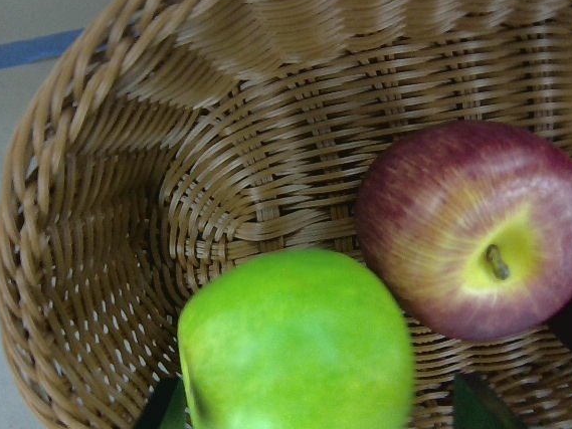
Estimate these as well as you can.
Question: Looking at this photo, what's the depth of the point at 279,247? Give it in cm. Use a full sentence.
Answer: The estimated depth of the point at 279,247 from the camera is 21.7 cm.

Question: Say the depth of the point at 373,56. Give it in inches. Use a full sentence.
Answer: Relative to the camera, the point at 373,56 sits at a depth of 7.9 in.

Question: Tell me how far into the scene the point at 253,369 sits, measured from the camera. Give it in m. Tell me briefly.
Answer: The depth of the point at 253,369 is 0.138 m.

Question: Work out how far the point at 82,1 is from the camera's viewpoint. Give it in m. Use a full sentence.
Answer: From the lens, the point at 82,1 is about 0.197 m away.

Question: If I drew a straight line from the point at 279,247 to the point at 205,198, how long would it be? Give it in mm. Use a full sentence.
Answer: The vector from the point at 279,247 to the point at 205,198 has a length of 41 mm.

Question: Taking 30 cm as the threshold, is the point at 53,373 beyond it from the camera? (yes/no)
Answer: no

